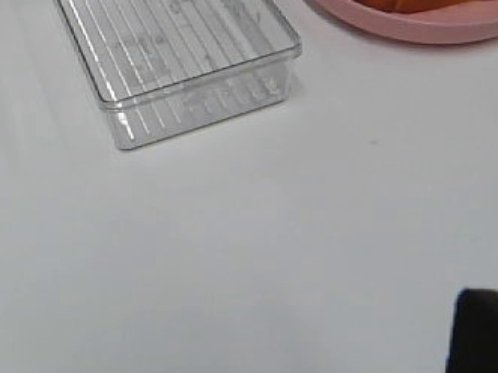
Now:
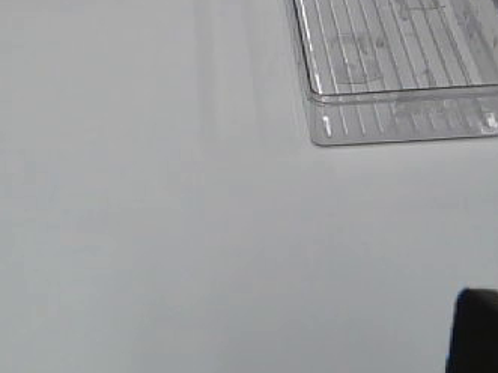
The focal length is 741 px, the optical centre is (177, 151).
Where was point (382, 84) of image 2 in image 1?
[170, 78]
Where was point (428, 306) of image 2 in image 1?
[257, 272]
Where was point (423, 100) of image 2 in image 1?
[208, 83]
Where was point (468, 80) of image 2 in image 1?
[245, 56]
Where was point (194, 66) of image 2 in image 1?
out of view
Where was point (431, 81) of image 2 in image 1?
[212, 65]
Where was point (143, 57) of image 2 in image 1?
out of view
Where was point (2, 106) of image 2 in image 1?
out of view
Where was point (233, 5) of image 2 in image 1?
[11, 32]
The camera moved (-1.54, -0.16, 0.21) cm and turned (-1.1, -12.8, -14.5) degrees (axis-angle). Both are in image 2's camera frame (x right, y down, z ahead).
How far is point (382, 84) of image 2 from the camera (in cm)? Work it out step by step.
In image 1: (170, 78)
Lens distortion: small
With the camera's turn undone = (170, 78) rotated by (1.1, 12.8, 14.5) degrees = (358, 84)
Parallax in x = 358 - 382 = -24 px
Pixels from centre = 358 - 177 = 181 px
Depth = (focal length * move right - pixels from centre * move ahead) / parallax = (741 * (-1.54) - 181 * 0.21) / (-24) = (-1141.14 - 38.01) / (-24) = -1179.15 / (-24) = 49.1 cm
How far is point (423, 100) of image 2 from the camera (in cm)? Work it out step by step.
In image 1: (208, 83)
Lens distortion: small
With the camera's turn undone = (208, 83) rotated by (1.1, 12.8, 14.5) degrees = (396, 98)
Parallax in x = 396 - 423 = -27 px
Pixels from centre = 396 - 177 = 219 px
Depth = (focal length * move right - pixels from centre * move ahead) / parallax = (741 * (-1.54) - 219 * 0.21) / (-27) = (-1141.14 - 45.99) / (-27) = -1187.13 / (-27) = 44.0 cm
